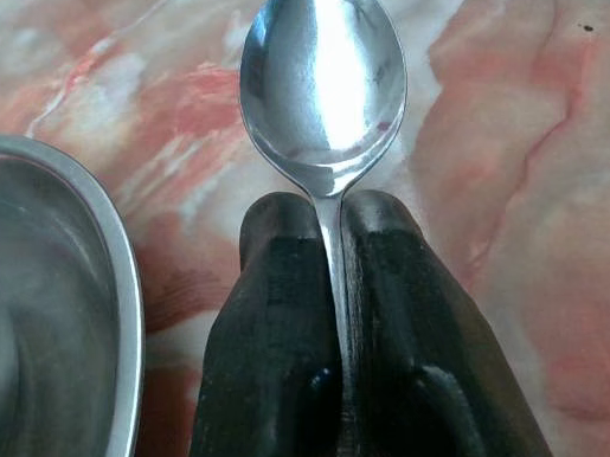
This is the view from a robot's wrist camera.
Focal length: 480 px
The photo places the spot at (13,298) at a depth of 14.7 cm.
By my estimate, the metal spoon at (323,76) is 12.1 cm from the camera.
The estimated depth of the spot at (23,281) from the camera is 14.9 cm.
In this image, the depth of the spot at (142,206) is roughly 16.3 cm.
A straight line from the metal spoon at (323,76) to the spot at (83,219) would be 7.9 cm long.
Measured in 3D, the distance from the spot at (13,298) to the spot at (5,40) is 18.9 cm.
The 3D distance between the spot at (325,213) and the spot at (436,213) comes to 3.8 cm.
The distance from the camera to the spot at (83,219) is 13.4 cm.
